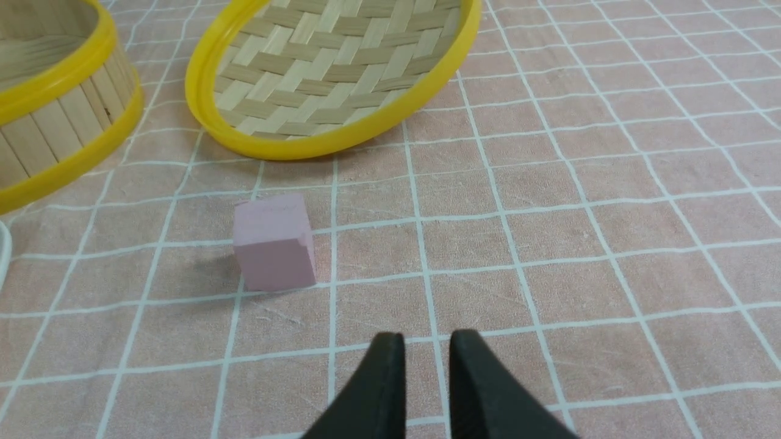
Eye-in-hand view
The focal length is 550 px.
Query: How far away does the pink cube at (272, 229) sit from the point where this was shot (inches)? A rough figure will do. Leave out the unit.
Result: 10
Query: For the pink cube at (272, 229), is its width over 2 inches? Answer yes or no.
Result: no
